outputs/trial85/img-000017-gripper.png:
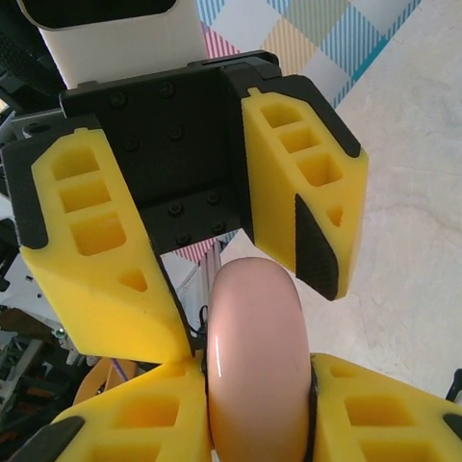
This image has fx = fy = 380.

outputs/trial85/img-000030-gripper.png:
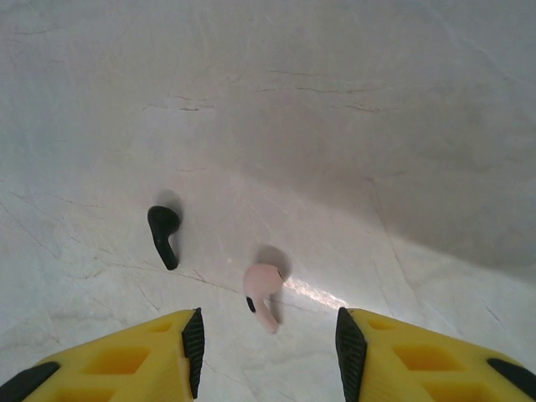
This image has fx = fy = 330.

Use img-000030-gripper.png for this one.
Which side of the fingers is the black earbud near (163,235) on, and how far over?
left 1.9 inches
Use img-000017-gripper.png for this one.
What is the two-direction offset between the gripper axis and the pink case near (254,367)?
left 0.1 inches; up 0.8 inches
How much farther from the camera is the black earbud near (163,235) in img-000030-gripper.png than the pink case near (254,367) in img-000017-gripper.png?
3.3 inches
